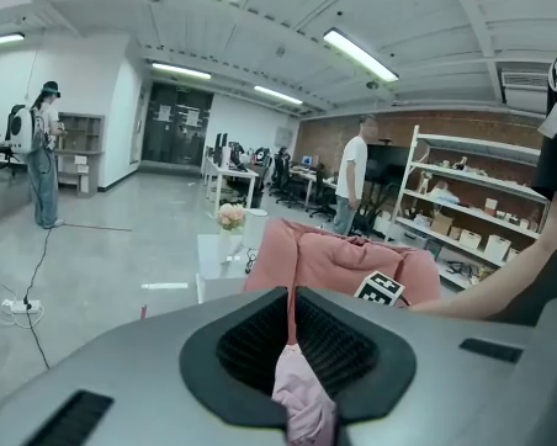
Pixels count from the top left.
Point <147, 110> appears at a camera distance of 174.6 in.
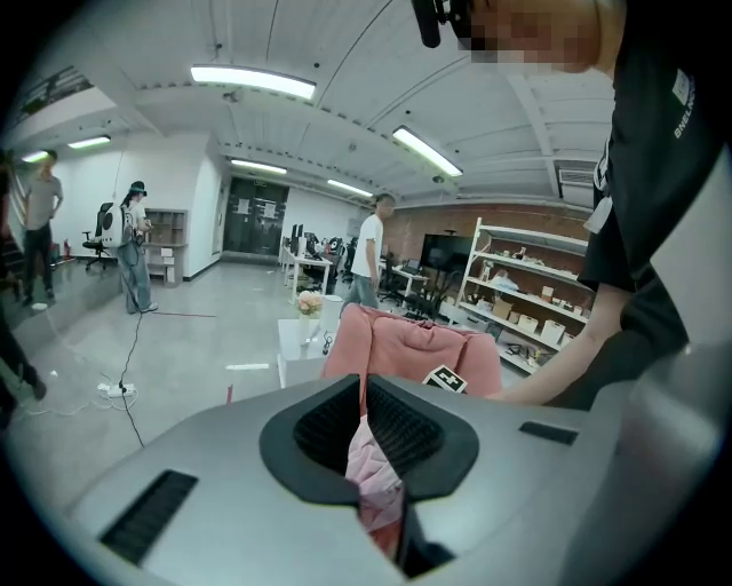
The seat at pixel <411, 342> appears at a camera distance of 24.7 in.
